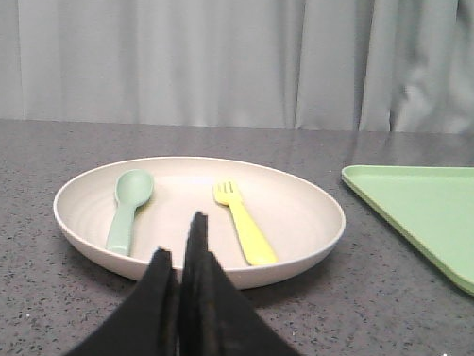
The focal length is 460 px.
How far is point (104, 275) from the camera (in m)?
0.32
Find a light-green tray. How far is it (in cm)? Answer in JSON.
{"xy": [436, 206], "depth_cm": 45.8}
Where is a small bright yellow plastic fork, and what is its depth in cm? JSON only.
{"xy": [258, 251], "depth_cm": 32.8}
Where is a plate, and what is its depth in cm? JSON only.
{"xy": [297, 215], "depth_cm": 40.1}
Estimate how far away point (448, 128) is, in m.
0.80
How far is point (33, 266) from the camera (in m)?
0.32
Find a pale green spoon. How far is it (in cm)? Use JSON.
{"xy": [134, 187], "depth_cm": 42.6}
